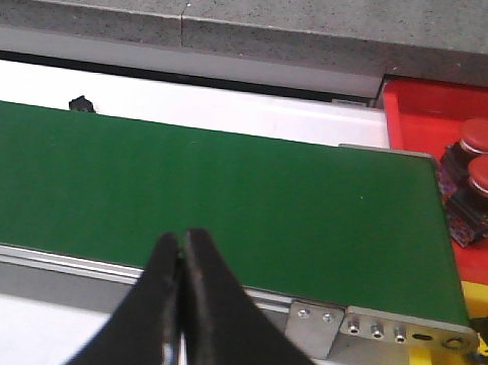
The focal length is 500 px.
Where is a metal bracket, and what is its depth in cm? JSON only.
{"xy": [313, 325], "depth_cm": 32.6}
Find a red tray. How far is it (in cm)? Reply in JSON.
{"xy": [425, 110], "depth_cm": 53.6}
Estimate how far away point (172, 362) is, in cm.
6.7
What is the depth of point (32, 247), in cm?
34.2
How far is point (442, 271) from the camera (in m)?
0.331
